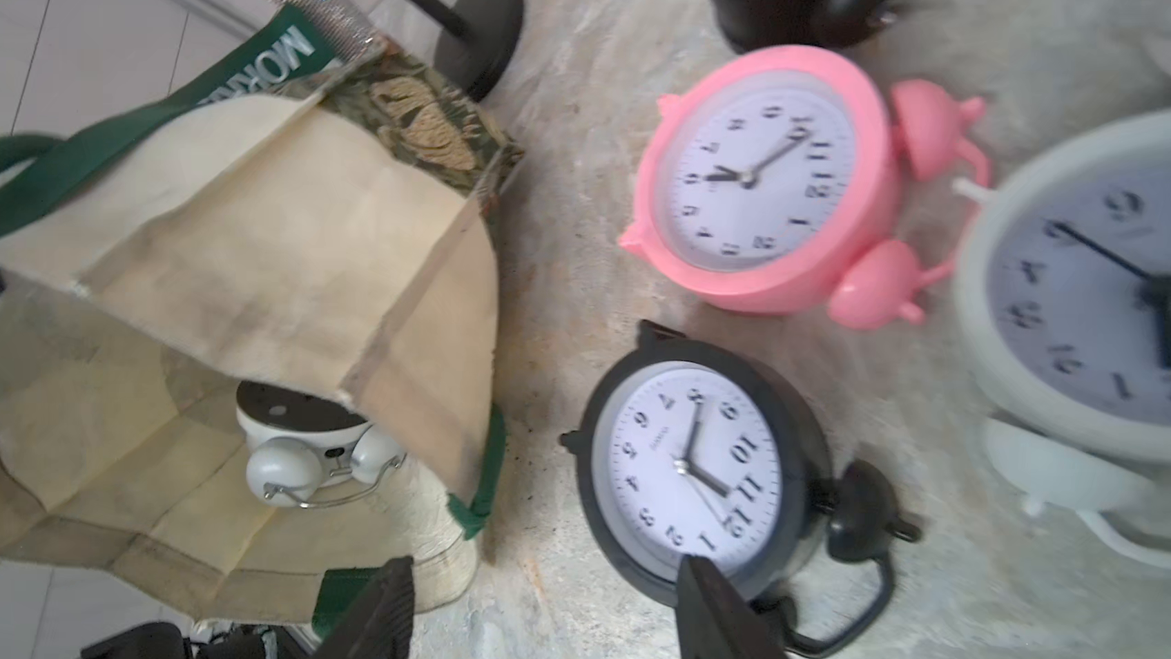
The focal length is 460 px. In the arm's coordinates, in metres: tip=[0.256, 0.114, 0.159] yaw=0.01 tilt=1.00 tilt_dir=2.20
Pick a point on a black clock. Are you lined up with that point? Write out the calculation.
Black clock: at (698, 443)
Going straight down, the gripper lands at: (748, 522)
Error right in the picture ≈ -0.017 m
Error up in the picture ≈ 0.026 m
Picture right, in the arm's axes = (cos(yaw), sin(yaw)) = (cos(0.01), sin(0.01)) = (1.000, 0.010)
Picture up, in the arm's axes = (-sin(yaw), cos(yaw)) = (-0.010, 1.000)
Move = error right * picture right + error up * picture up = -0.017 * (1.000, 0.010) + 0.026 * (-0.010, 1.000) = (-0.017, 0.026) m
Goal = tip + move = (0.256, 0.114) + (-0.017, 0.026) = (0.239, 0.140) m
Distance to move = sqrt((-0.017)^2 + 0.026^2) = 0.031 m
Lined up (within 0.02 m)? 0.031 >= 0.02, so no
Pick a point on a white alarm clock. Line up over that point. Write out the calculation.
White alarm clock: at (1094, 259)
Going straight down, the gripper lands at: (748, 522)
Error right in the picture ≈ 0.104 m
Error up in the picture ≈ 0.073 m
Picture right, in the arm's axes = (cos(yaw), sin(yaw)) = (cos(0.01), sin(0.01)) = (1.000, 0.010)
Picture up, in the arm's axes = (-sin(yaw), cos(yaw)) = (-0.010, 1.000)
Move = error right * picture right + error up * picture up = 0.104 * (1.000, 0.010) + 0.073 * (-0.010, 1.000) = (0.103, 0.074) m
Goal = tip + move = (0.256, 0.114) + (0.103, 0.074) = (0.359, 0.188) m
Distance to move = sqrt(0.103^2 + 0.074^2) = 0.127 m
Already lined up (within 0.02 m)? 0.127 >= 0.02, so no
